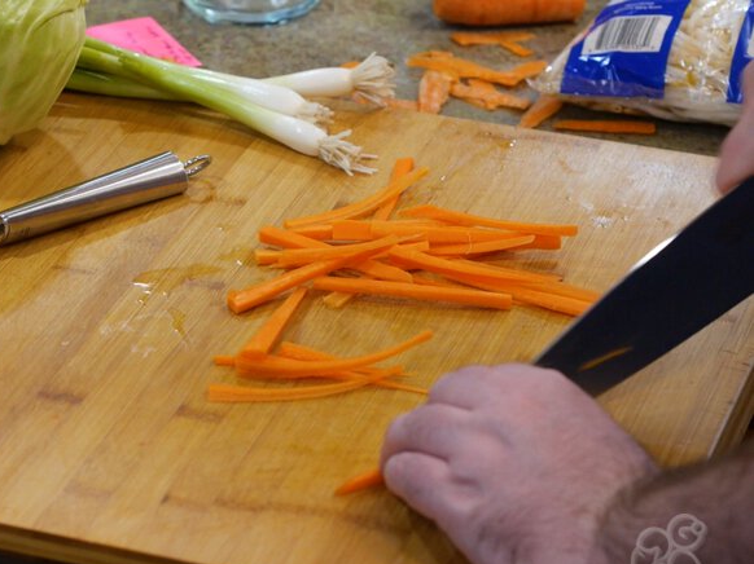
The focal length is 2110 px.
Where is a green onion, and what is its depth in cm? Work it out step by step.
Location: (220, 98)
Endpoints: (80, 57), (371, 155)
Size in the image = sqrt((371 - 80)^2 + (155 - 57)^2) = 307 px
Physical size ≈ 16.8 cm
Depth = focal length * physical size / size in the image = 2110 * 16.8 / 307 = 115.5 cm
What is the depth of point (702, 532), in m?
0.833
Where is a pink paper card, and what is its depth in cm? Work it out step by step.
Location: (144, 39)
Endpoints: (90, 27), (201, 62)
Size in the image = sqrt((201 - 90)^2 + (62 - 27)^2) = 116 px
Physical size ≈ 7.2 cm
Depth = focal length * physical size / size in the image = 2110 * 7.2 / 116 = 131.0 cm
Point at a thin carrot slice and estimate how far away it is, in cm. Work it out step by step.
Location: (319, 366)
Endpoints: (236, 371), (433, 335)
Size in the image = sqrt((433 - 236)^2 + (371 - 335)^2) = 200 px
Physical size ≈ 9.1 cm
Depth = focal length * physical size / size in the image = 2110 * 9.1 / 200 = 96.0 cm
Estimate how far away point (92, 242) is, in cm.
104.9
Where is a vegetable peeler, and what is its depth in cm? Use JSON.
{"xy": [44, 214], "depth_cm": 104.5}
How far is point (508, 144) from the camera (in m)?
1.126
